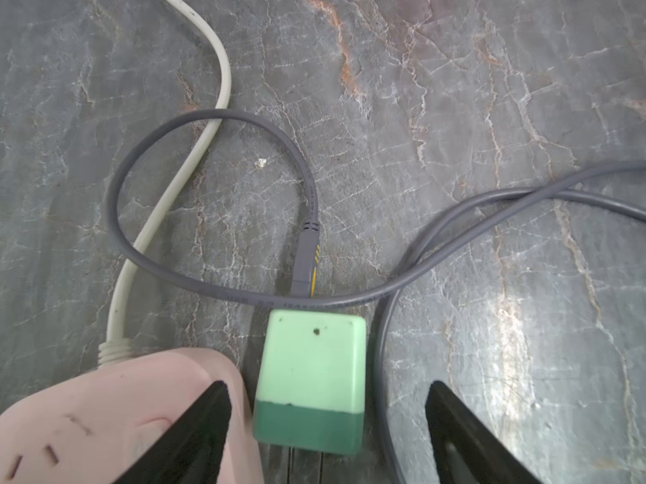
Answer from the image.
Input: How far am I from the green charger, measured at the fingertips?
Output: about 0.5 inches
